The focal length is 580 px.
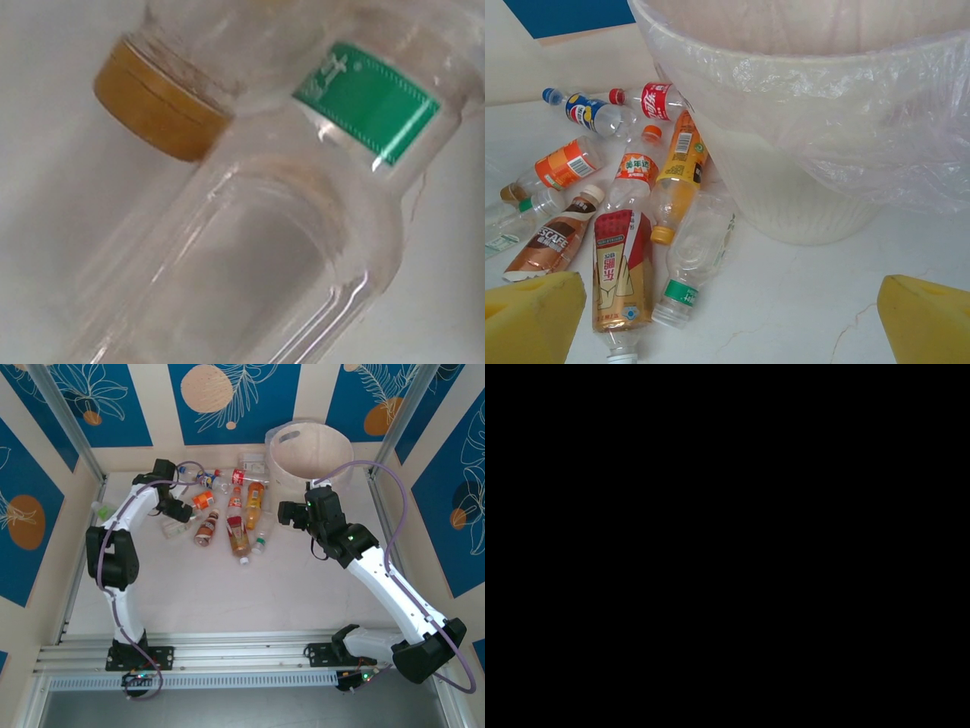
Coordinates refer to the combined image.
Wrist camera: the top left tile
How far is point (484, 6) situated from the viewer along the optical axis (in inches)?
5.59

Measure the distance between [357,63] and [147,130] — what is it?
56mm

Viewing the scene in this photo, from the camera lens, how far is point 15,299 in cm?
20.2

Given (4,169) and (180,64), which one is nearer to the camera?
(180,64)

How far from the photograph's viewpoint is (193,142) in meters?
0.157

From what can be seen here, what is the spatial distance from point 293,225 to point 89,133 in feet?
0.269

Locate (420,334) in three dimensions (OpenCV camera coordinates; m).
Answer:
(0.058, 0.050, 0.193)

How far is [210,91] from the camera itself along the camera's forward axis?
0.154 m

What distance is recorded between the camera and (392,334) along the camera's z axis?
0.194 m

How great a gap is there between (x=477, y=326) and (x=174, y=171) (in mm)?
111

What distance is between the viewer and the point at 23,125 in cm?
19.6

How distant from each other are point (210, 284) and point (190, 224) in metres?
0.017

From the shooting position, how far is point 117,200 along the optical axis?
19.6 cm

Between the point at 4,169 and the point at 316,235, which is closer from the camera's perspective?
the point at 316,235

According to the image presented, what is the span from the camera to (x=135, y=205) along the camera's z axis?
0.196m

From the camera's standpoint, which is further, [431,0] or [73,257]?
[73,257]

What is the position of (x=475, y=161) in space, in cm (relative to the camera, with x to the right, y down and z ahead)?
(7.3, -0.6, 18.8)
